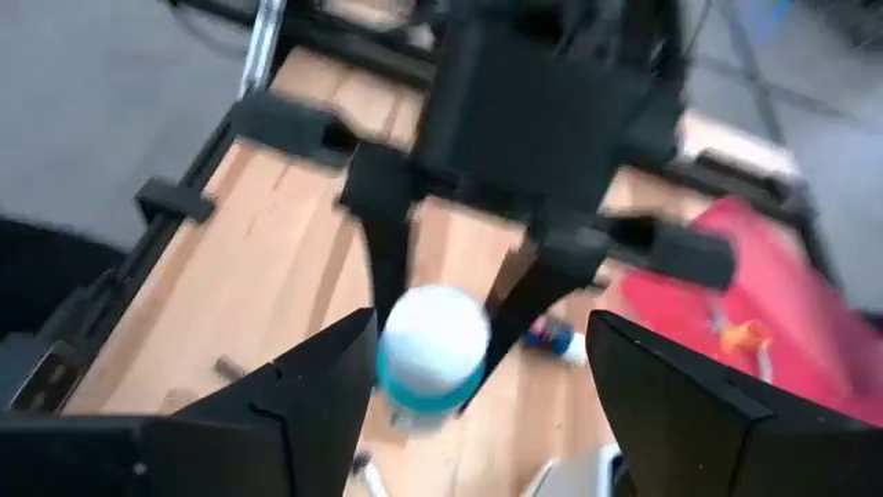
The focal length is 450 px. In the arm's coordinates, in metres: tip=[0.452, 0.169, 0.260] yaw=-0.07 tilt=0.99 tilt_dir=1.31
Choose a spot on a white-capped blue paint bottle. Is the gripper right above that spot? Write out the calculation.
White-capped blue paint bottle: at (436, 332)
Going straight down, the gripper lands at: (468, 345)
Gap right in the picture ≈ -0.009 m
Gap up in the picture ≈ 0.002 m
Picture right, in the arm's axes = (cos(yaw), sin(yaw)) = (cos(-0.07), sin(-0.07)) = (0.998, -0.070)
Picture up, in the arm's axes = (-sin(yaw), cos(yaw)) = (0.070, 0.998)
Move = gap right * picture right + gap up * picture up = -0.009 * (0.998, -0.070) + 0.002 * (0.070, 0.998) = (-0.009, 0.003) m
New position = tip + move = (0.452, 0.169) + (-0.009, 0.003) = (0.443, 0.172) m
Length of the move = sqrt((-0.009)^2 + 0.003^2) = 0.009 m
Lined up (within 0.02 m)? 0.009 < 0.02, so yes
